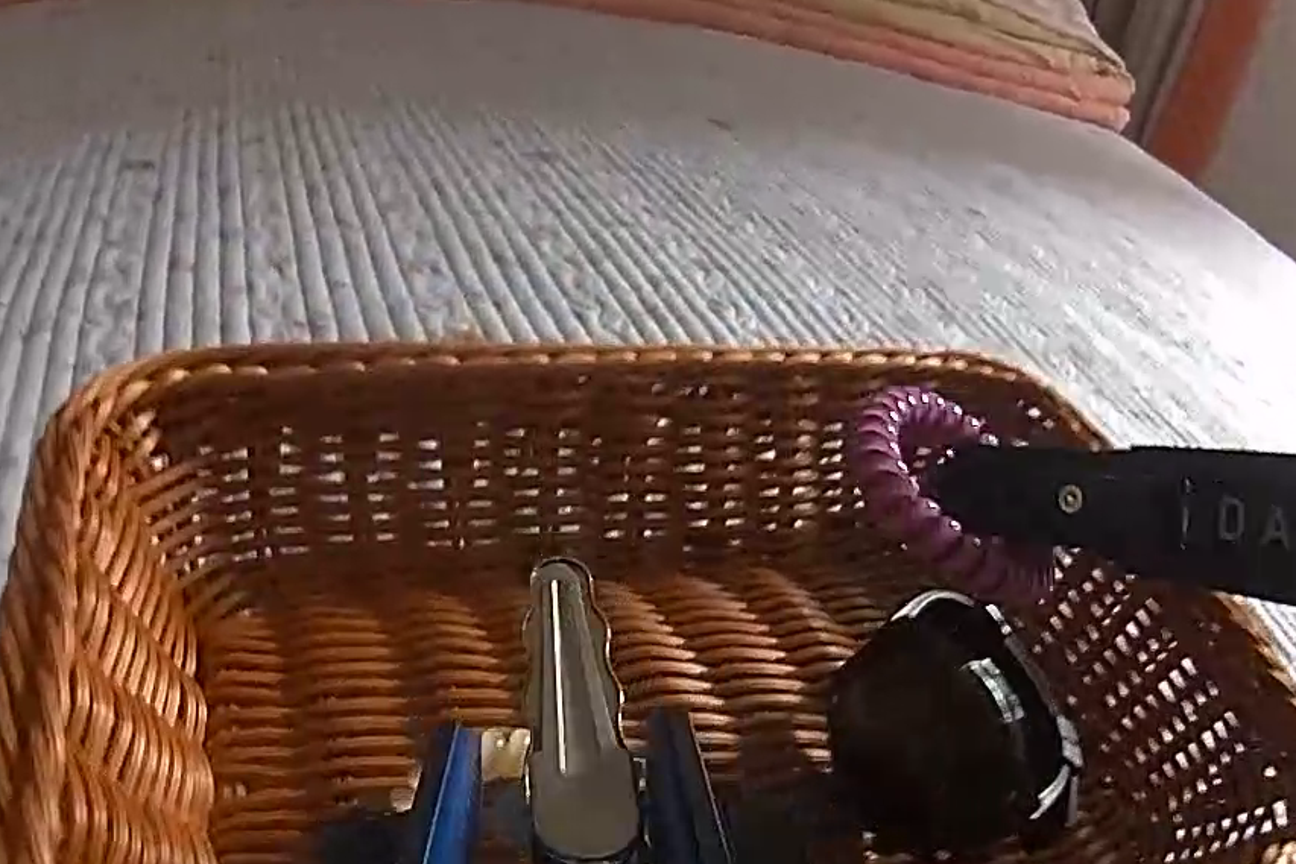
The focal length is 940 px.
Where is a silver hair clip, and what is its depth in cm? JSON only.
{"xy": [568, 712], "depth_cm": 12.8}
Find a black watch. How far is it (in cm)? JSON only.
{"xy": [948, 743], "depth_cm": 17.6}
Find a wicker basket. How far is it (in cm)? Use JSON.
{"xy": [97, 667], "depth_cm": 15.1}
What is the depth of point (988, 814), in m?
0.17
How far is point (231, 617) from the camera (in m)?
0.22
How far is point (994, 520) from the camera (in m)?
0.16
